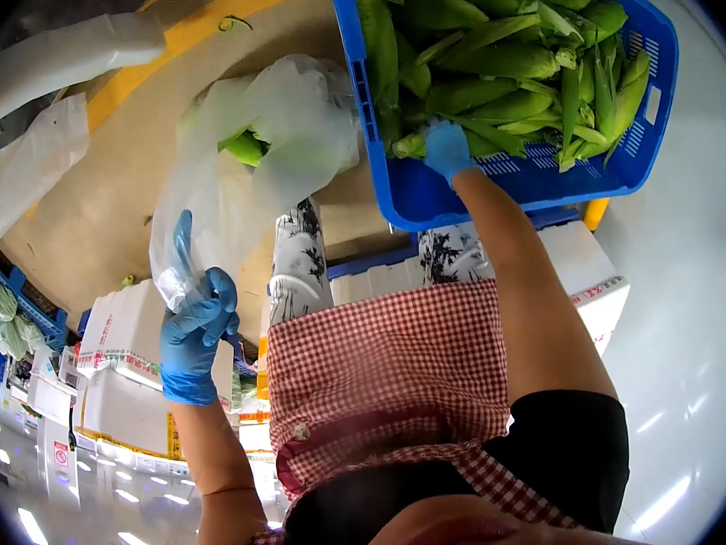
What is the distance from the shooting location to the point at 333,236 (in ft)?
3.047

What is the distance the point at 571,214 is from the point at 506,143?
596 millimetres

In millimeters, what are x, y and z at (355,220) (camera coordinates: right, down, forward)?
(-25, -178, 945)

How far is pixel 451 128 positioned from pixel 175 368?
54.0 centimetres

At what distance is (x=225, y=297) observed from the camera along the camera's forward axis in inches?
8.69

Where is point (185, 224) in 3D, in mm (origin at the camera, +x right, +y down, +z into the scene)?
(-155, -41, 207)

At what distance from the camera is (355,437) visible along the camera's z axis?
0.390 m

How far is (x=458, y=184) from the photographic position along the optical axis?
39.3 centimetres

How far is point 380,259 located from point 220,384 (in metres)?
0.908

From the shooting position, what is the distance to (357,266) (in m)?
0.899

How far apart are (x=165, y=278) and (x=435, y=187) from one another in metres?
0.469

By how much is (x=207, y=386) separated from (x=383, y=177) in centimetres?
34.2

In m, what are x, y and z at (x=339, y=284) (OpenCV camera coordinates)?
(-0.074, 0.039, 0.876)

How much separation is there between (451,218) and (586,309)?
0.567m

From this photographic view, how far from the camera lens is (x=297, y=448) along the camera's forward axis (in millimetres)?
375

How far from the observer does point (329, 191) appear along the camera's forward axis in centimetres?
84.6

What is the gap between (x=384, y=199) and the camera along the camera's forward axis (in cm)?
40.1

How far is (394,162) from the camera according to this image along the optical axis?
529mm
